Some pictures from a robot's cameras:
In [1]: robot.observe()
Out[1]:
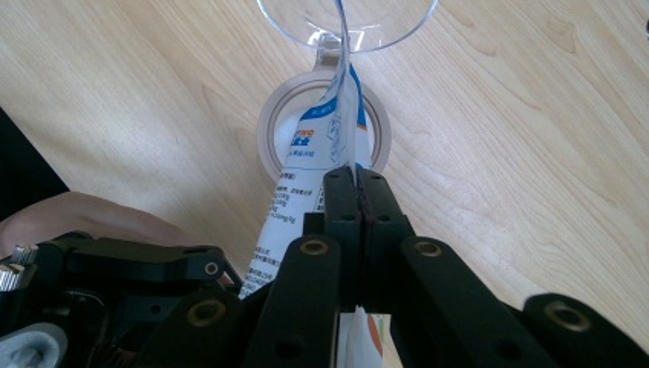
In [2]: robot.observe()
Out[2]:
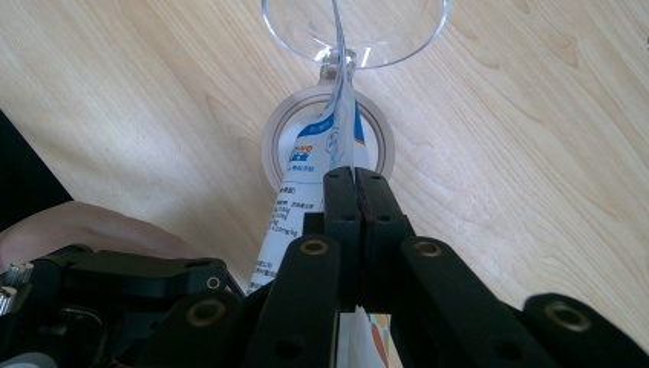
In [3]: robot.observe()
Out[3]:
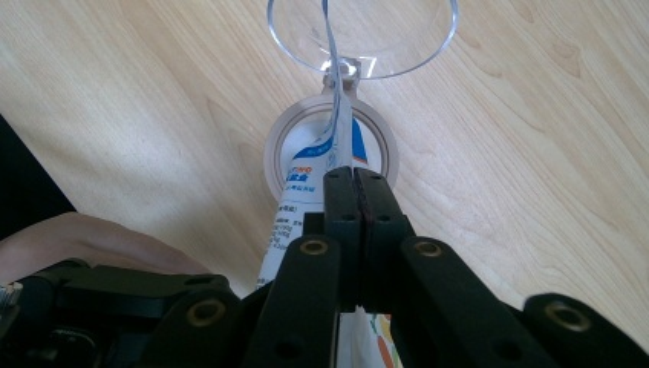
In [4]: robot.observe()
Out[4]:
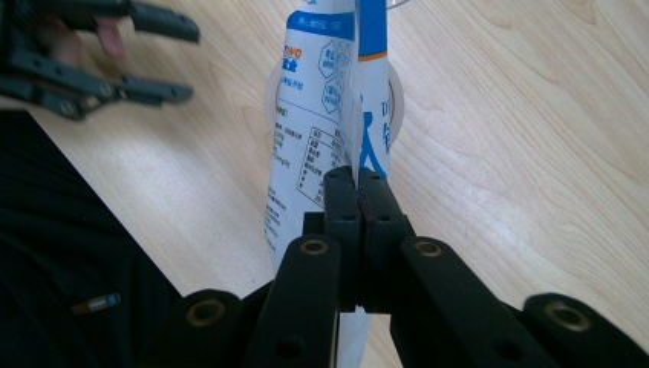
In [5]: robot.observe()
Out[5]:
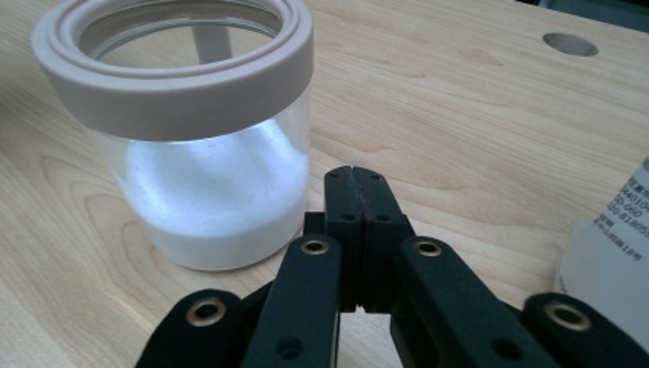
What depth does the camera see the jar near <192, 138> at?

0.087 m.

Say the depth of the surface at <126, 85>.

0.077 m.

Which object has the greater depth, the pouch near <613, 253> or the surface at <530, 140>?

The surface at <530, 140>.

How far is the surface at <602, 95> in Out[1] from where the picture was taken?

0.305 m.

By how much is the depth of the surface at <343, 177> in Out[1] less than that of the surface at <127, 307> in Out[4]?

0.181 m.

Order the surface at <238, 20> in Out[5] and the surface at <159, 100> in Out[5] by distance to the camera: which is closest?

The surface at <159, 100> in Out[5].

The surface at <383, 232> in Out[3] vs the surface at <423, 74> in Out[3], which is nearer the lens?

The surface at <383, 232> in Out[3].

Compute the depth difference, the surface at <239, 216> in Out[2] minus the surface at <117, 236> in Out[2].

0.108 m.

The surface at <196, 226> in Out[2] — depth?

0.278 m.

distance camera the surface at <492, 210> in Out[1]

0.295 m.

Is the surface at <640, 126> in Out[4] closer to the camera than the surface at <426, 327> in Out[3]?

No.

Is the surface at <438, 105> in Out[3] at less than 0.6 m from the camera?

Yes.

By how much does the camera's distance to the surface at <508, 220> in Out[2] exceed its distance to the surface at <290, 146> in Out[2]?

0.100 m.

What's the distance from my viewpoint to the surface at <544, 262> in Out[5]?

0.156 m.

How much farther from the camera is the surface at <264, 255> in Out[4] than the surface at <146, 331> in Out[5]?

0.148 m.

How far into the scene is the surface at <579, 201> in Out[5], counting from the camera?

0.183 m.

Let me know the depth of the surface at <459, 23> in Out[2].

0.300 m.

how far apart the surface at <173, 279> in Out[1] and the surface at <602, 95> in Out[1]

0.381 m.

